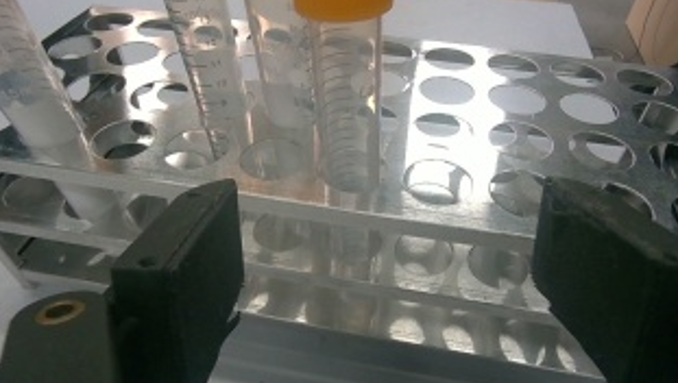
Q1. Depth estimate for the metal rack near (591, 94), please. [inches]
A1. about 6.5 in

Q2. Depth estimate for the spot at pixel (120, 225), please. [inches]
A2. about 6.1 in

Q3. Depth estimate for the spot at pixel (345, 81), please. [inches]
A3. about 4.4 in

